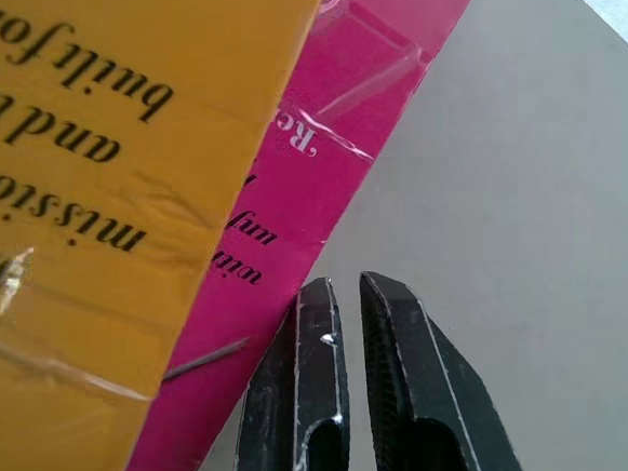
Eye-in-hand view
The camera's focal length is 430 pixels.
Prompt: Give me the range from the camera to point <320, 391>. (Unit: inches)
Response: About 2.4 in.

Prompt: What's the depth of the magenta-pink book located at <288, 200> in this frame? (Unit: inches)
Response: Roughly 3.5 in from the viewpoint.

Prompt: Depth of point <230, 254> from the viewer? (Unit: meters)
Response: It's about 0.084 m away.

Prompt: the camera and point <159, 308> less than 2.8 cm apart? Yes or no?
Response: No

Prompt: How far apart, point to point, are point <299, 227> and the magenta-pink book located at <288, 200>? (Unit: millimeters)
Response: Looks like 6 mm.

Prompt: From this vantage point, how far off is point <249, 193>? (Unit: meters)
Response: Roughly 0.085 m from the viewpoint.

